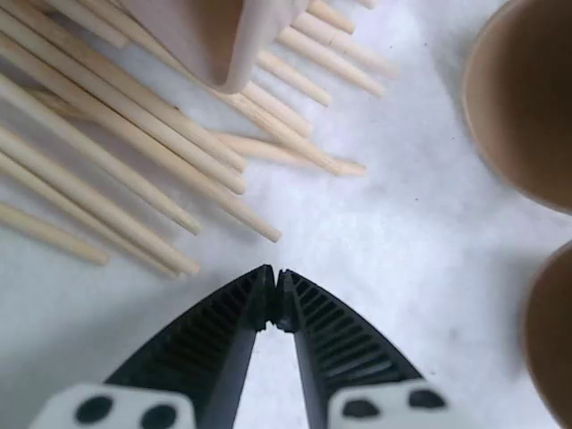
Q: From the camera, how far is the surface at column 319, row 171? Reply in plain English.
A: The camera is 5.6 inches from the surface at column 319, row 171.
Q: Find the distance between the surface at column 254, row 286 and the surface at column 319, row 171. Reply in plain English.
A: Roughly 1.9 inches.
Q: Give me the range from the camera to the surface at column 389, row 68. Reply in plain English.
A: I'd estimate 5.8 inches.
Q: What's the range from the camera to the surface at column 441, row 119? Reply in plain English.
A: The camera is 6.0 inches from the surface at column 441, row 119.
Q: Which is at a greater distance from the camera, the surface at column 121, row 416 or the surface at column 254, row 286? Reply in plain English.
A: The surface at column 254, row 286 sits farther back.
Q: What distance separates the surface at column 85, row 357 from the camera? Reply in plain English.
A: 4.8 inches or so.
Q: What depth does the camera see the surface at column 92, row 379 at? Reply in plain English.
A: Approximately 4.8 inches.
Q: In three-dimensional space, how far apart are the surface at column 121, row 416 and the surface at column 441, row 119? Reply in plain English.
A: It comes to 5.5 inches.
